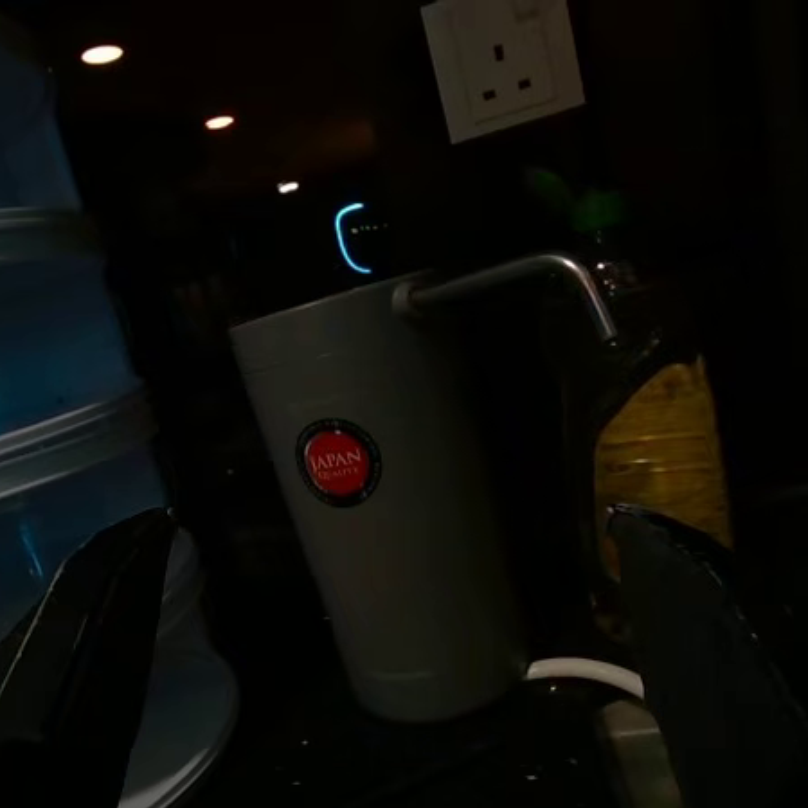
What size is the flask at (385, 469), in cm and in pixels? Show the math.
Physical size: about 23.2 cm
Opposite edges: (325, 299), (470, 709)
Size in the image = sqrt((470 - 325)^2 + (709 - 299)^2) = 435 px
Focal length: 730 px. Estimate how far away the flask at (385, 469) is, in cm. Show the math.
Distance = focal length * physical size / size in the image = 730 * 23.2 / 435 = 38.9 cm
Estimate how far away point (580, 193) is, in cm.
36.3
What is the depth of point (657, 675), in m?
0.092
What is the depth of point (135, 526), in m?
0.094
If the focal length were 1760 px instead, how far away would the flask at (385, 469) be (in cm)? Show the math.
Distance = focal length * physical size / size in the image = 1760 * 23.2 / 435 = 93.9 cm
